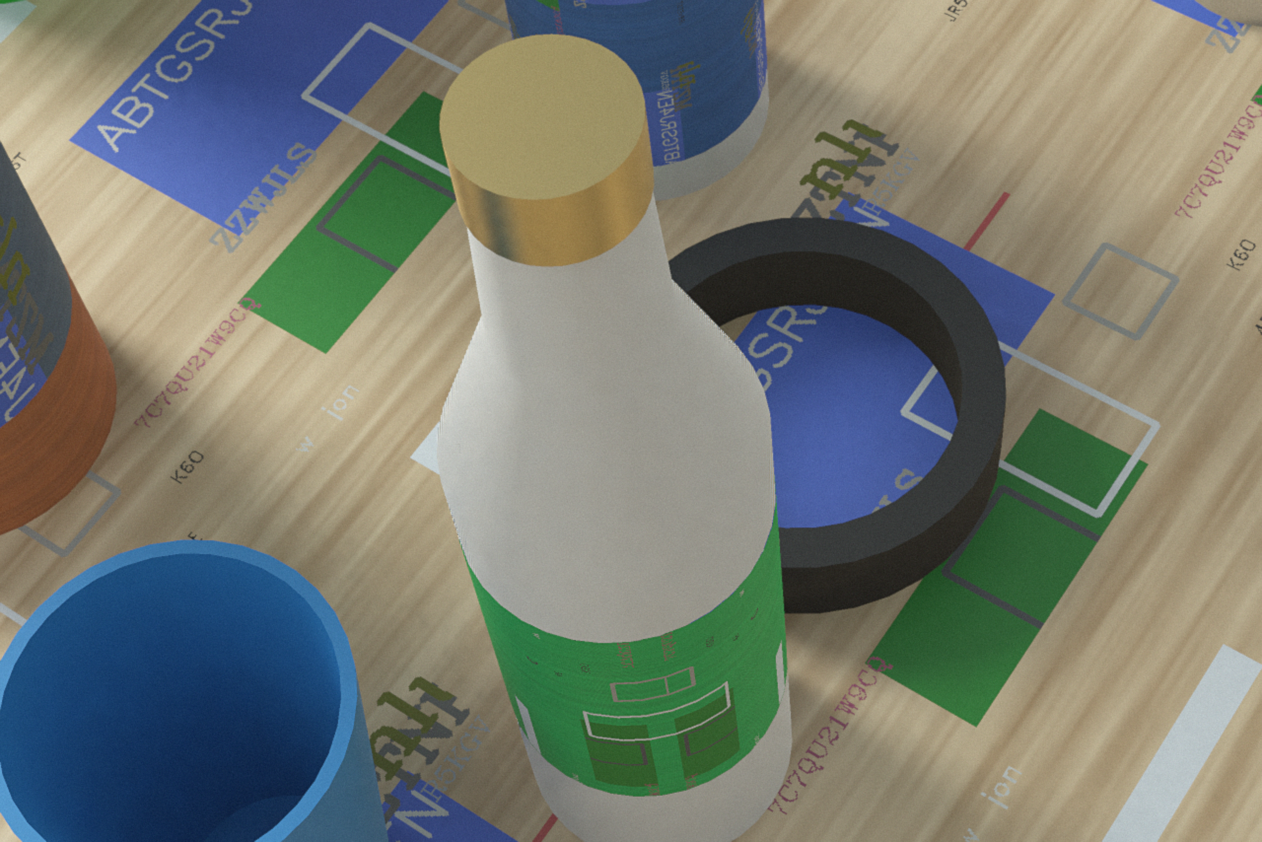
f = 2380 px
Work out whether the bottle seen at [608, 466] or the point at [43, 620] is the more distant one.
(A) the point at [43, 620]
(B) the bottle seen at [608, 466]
A
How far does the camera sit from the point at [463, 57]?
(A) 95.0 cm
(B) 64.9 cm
B
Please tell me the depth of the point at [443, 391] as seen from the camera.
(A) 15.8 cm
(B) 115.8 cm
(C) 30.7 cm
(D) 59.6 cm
D
